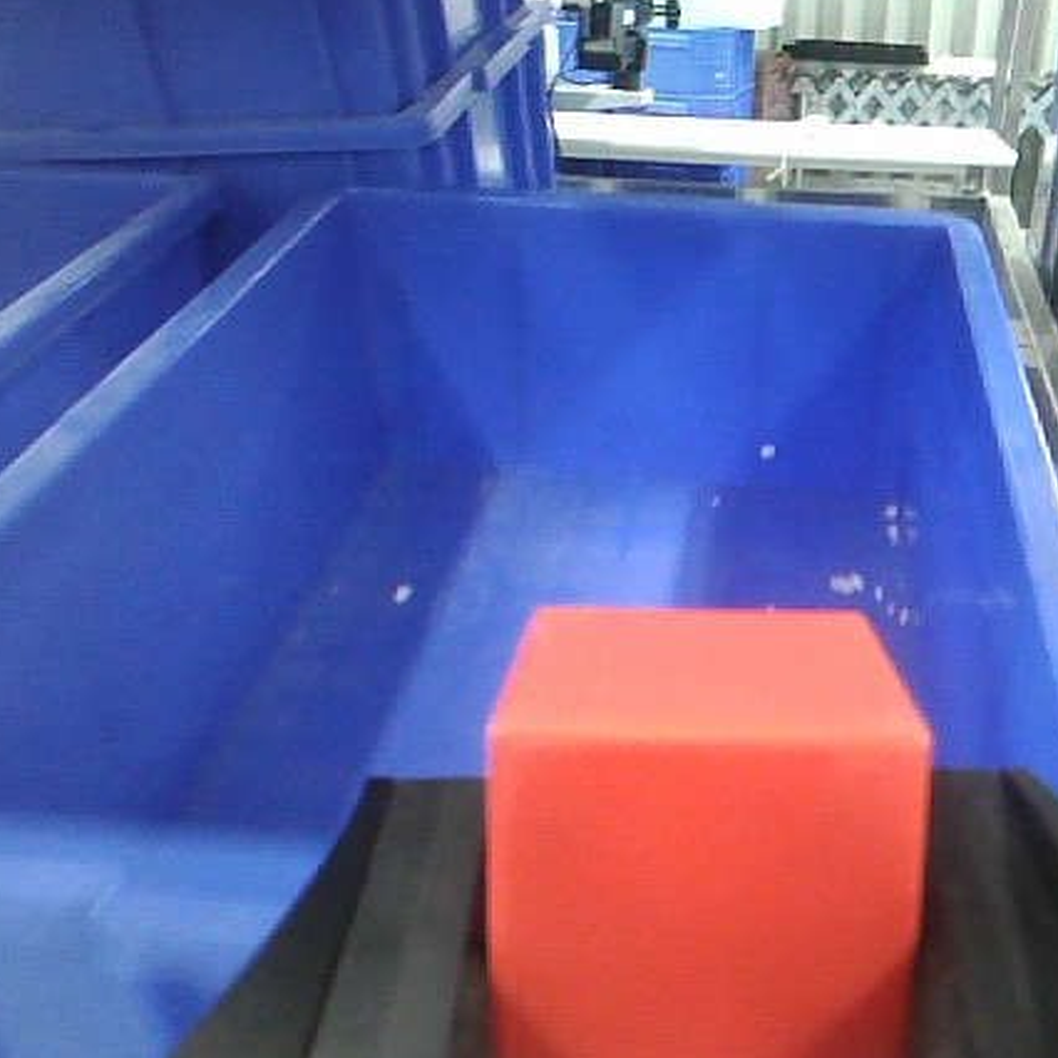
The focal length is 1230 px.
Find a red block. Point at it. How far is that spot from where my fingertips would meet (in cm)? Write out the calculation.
Where the fingertips would meet: pixel (697, 832), depth ≈ 12.0 cm
Red block: pixel (709, 853), depth ≈ 9.3 cm
Forward = object depth − fingertip depth = 9.3 − 12.0 = -2.7 cm
Right of the fingertips ≈ 0.1 cm
Down from the fingertips ≈ -0.5 cm
Total distance = √(forward² + right² + down²) = √((-2.7)² + 0.1² + (-0.5)²) = 2.7 cm
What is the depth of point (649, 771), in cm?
9.1
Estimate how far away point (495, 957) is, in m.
0.099
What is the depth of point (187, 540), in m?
0.512
